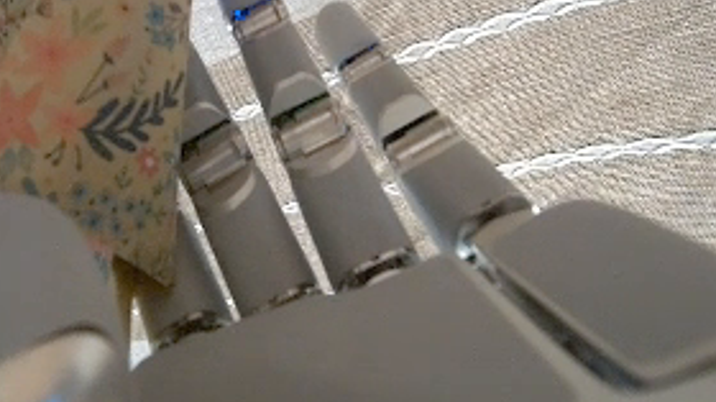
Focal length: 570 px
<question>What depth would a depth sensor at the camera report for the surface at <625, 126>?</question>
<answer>The camera sees the surface at <625, 126> at a depth of 17.8in.</answer>
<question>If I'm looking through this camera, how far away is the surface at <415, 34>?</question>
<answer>The range from the camera to the surface at <415, 34> is 18.1in.</answer>
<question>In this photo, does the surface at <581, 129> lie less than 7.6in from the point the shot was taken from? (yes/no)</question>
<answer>no</answer>
